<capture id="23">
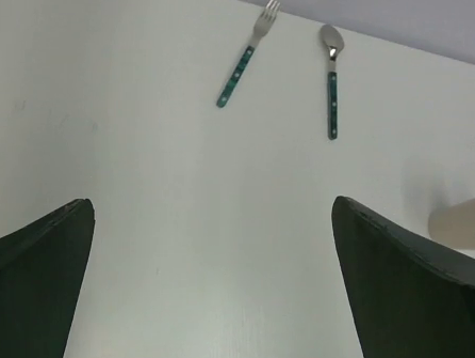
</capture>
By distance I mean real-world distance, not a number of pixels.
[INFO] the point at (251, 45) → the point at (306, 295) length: 15 in
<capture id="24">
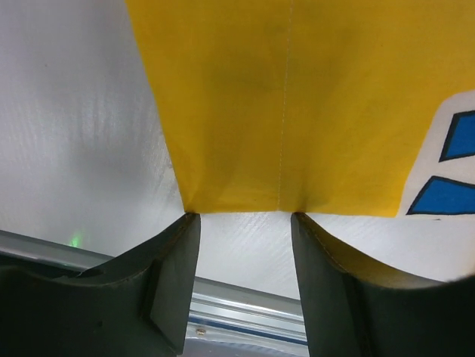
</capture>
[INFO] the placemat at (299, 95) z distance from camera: 4 in
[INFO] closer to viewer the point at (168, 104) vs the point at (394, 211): the point at (168, 104)
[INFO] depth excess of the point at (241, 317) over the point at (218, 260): 3 in
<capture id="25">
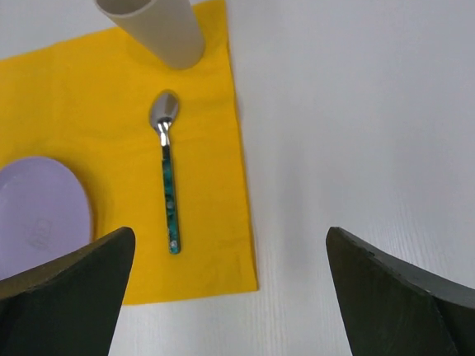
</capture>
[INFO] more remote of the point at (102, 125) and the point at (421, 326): the point at (102, 125)
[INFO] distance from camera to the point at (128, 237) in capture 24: 7 in
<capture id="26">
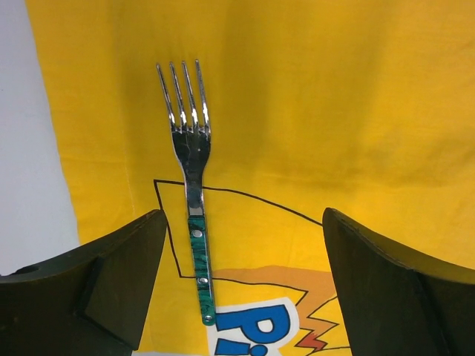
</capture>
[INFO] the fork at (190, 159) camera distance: 7 in
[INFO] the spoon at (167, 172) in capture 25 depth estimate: 15 in
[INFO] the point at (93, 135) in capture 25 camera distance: 17 in
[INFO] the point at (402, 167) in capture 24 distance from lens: 4 in
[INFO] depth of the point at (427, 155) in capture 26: 7 in
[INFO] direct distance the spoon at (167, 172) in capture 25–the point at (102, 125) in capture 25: 5 in
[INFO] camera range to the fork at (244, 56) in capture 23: 25 in
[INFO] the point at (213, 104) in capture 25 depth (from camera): 16 in
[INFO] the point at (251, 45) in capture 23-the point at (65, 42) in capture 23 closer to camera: the point at (65, 42) in capture 23
